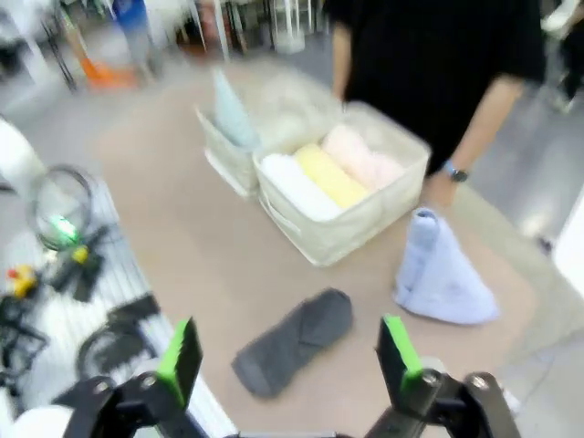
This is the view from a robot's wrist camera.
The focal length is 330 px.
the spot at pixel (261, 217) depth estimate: 68.3 centimetres.
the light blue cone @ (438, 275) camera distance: 47.3 centimetres.
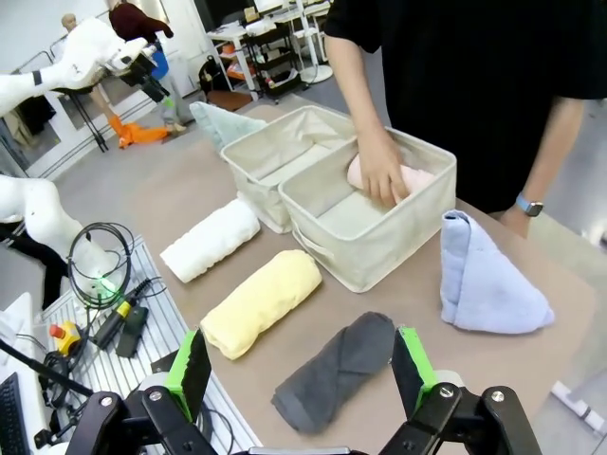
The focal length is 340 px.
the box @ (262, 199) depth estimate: 71.2 centimetres.
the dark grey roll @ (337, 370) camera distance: 44.7 centimetres.
